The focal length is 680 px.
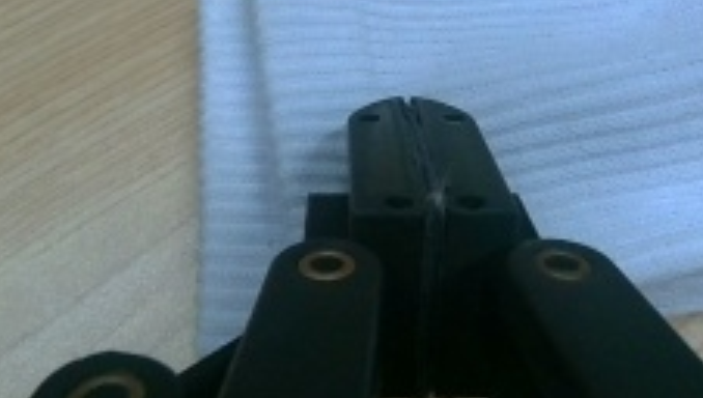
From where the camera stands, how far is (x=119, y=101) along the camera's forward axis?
13.2 centimetres

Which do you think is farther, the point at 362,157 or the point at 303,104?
the point at 303,104

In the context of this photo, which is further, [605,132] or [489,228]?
[605,132]

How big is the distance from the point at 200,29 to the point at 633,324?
0.103 meters

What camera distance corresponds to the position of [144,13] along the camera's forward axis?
0.140 meters

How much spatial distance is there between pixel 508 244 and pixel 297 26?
0.060 m

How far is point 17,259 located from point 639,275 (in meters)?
0.103

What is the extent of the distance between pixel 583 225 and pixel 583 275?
0.028m

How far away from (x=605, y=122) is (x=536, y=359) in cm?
5.0

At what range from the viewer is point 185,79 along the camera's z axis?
0.133 meters

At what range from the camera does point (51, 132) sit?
0.130 m

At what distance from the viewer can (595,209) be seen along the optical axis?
0.099 meters

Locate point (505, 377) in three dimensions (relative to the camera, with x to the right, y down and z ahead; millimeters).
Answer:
(17, 19, 76)

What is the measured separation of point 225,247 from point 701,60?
8.0cm

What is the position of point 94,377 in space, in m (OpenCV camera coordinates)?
(-0.023, 0.016, 0.061)

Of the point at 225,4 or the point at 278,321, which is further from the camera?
the point at 225,4

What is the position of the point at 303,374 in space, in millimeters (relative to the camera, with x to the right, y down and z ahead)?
(-4, 15, 59)

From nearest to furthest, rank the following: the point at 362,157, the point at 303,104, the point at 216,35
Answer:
the point at 362,157 < the point at 303,104 < the point at 216,35

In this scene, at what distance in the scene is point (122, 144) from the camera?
0.128 m

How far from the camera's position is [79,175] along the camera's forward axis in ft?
0.415

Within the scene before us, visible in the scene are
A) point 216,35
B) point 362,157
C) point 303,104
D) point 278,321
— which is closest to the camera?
point 278,321

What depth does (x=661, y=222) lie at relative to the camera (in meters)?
0.097

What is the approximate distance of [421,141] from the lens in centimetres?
9.2
